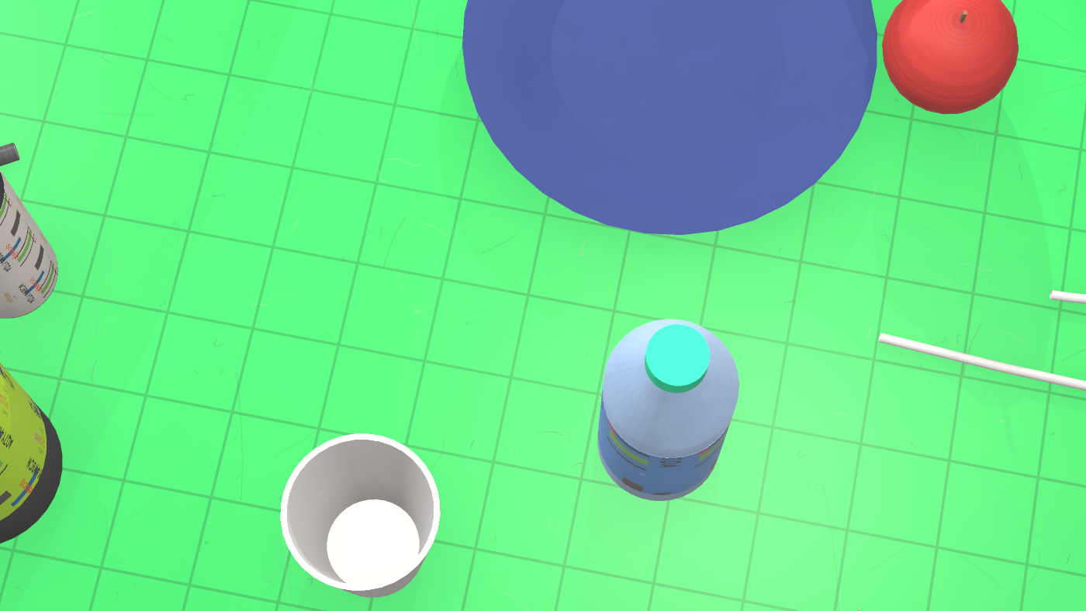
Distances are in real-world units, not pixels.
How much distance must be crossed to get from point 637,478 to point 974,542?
18.9cm

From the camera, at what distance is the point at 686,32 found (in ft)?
4.046

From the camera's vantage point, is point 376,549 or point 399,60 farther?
point 399,60

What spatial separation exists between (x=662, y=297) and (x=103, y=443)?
0.316 m

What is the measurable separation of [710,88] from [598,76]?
0.064m

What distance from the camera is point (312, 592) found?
114.0cm

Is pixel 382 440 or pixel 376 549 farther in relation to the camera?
pixel 376 549

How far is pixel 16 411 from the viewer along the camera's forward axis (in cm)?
105.9

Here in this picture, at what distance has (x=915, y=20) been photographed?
46.14 inches

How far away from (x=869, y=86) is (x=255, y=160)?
348mm

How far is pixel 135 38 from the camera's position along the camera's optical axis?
1.236m

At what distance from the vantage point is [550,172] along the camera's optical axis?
119.2cm

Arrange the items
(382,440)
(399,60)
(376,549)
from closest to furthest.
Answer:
(382,440) < (376,549) < (399,60)

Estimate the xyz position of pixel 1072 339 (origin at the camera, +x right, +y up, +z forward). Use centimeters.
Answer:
(29.1, -1.9, 118.3)

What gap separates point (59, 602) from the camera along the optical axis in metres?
1.138

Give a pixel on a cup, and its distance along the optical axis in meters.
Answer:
(361, 514), 1.149 meters

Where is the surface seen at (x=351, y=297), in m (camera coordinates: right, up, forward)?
(-0.106, 0.005, 1.189)

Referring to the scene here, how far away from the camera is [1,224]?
42.35 inches
